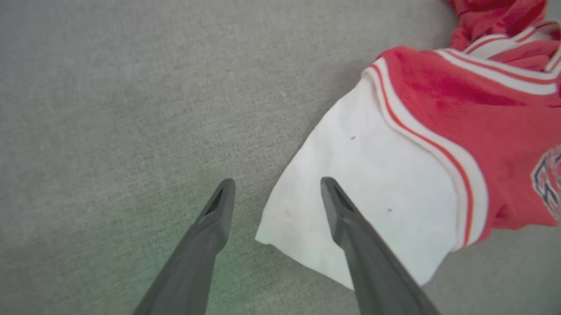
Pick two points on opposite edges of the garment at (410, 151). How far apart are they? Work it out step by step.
True size ≈ 14.9 cm
Edges: (392, 48), (432, 274)
Size in the image = √((432 − 392)² + (274 − 48)²) = 230 px
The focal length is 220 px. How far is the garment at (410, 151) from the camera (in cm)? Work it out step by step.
Depth = focal length × true size ÷ size in the image = 220 × 14.9 ÷ 230 = 14.3 cm
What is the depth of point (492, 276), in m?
0.161
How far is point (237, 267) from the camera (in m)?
0.123
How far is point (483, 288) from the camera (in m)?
0.157
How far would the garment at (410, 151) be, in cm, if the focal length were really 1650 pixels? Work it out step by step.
Depth = focal length × true size ÷ size in the image = 1650 × 14.9 ÷ 230 = 106.9 cm
